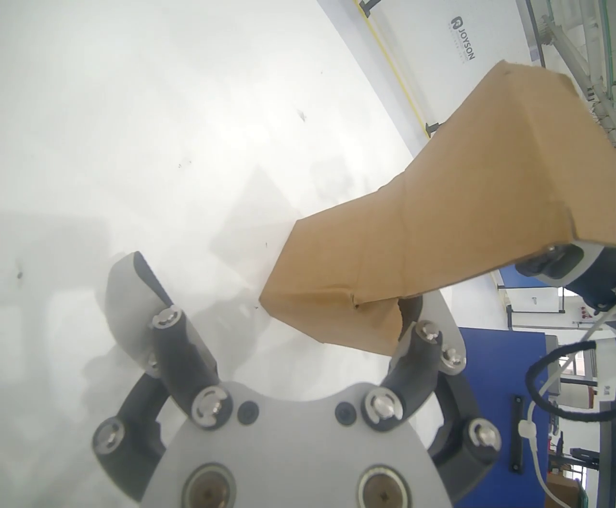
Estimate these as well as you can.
In camera coordinates, the surface at (313, 374) has a depth of 192 mm.
The camera is separated from the surface at (343, 283) by 111 mm.
Of the surface at (51, 162) and the surface at (247, 174), the shallower in depth is the surface at (51, 162).
